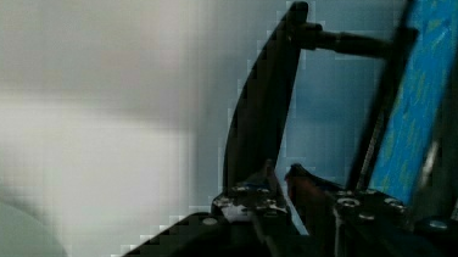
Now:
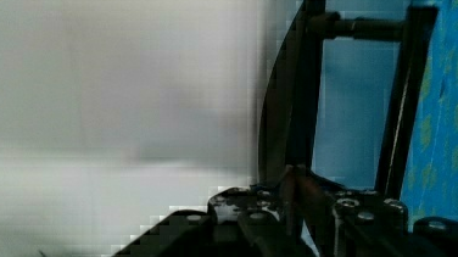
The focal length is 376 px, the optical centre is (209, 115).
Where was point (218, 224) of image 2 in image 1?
on the gripper
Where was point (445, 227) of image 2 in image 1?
on the gripper
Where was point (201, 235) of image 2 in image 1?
on the gripper
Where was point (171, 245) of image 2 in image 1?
on the gripper
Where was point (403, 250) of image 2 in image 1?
on the gripper
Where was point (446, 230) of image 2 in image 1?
on the gripper
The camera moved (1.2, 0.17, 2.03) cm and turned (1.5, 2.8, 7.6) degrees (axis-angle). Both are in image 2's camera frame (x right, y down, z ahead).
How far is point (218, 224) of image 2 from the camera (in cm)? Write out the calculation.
Same point in image 1: it moves with the camera, so can't triangulate
Estimated depth: about 10.8 cm
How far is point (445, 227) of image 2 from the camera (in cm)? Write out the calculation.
Same point in image 1: it moves with the camera, so can't triangulate
Estimated depth: about 10.4 cm
